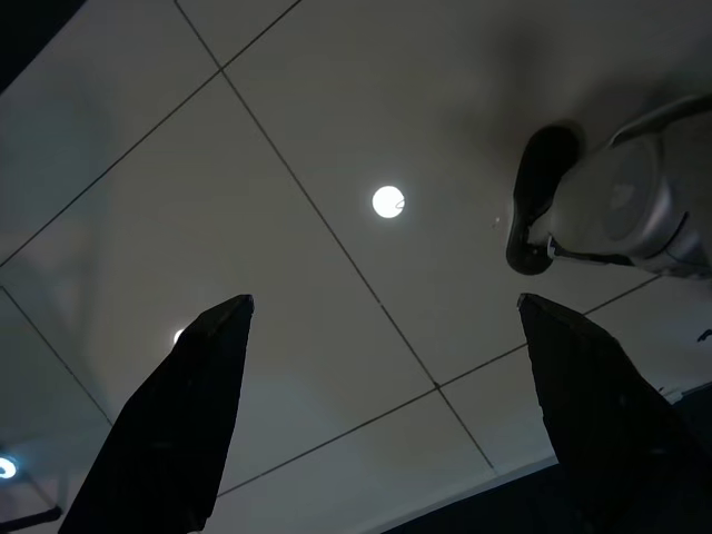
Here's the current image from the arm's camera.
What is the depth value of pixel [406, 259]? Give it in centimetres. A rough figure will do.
63cm
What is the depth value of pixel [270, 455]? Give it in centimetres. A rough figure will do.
74cm
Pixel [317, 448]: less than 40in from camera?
Yes
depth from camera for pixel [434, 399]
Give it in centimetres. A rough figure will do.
67cm
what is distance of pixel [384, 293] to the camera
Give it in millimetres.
648mm
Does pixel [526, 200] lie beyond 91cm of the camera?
No
